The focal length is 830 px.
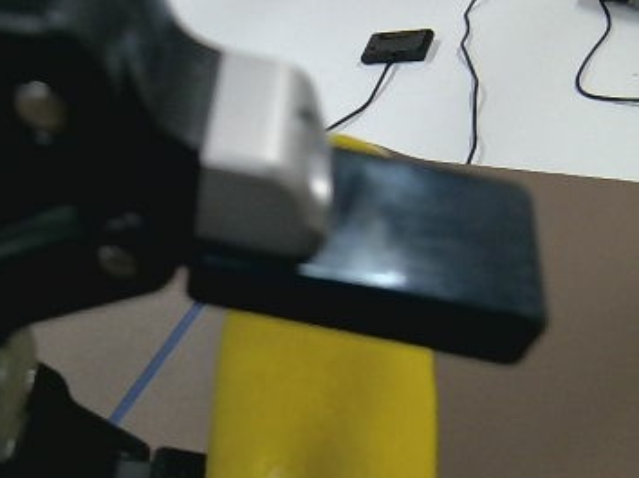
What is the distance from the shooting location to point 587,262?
1.773ft

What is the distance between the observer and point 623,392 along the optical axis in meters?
0.467

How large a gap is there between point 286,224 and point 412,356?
0.047m

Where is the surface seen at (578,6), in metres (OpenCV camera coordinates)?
(0.275, -0.249, 0.954)

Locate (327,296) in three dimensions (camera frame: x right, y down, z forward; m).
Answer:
(0.001, 0.007, 0.104)

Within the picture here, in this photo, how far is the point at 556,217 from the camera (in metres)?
0.574

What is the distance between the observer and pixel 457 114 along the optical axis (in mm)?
869

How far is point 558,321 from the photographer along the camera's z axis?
1.678 feet

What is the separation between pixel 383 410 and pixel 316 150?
0.158 ft

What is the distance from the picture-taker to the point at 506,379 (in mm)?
490

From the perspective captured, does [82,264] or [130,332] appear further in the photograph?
[130,332]

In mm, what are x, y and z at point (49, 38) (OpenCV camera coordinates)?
(-25, -19, 77)

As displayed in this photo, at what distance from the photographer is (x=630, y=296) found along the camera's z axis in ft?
1.682

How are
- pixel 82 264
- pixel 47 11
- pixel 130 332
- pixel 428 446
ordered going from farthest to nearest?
pixel 130 332 > pixel 428 446 > pixel 82 264 > pixel 47 11

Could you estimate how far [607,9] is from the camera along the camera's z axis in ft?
3.059

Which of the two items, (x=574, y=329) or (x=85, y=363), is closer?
(x=574, y=329)

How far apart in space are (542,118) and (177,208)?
30.59 inches

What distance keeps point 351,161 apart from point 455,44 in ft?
2.909

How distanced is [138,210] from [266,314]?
0.074ft

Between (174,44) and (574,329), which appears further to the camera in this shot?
(574,329)

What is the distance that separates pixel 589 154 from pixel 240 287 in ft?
2.372

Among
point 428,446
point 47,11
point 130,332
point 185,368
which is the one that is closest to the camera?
point 47,11

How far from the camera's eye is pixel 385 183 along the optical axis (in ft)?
0.368
